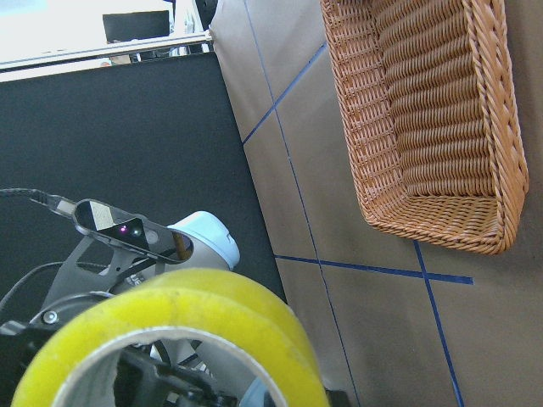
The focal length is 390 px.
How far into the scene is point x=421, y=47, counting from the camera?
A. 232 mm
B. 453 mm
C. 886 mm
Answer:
B. 453 mm
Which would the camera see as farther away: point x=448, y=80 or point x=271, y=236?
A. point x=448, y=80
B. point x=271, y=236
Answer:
B. point x=271, y=236
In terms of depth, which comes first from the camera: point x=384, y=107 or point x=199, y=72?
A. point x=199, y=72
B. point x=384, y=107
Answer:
B. point x=384, y=107
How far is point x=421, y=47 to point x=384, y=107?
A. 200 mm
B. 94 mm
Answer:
B. 94 mm
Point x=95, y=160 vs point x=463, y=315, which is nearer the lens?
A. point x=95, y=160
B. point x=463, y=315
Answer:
B. point x=463, y=315
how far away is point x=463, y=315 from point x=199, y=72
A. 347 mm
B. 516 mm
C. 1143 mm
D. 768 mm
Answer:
C. 1143 mm
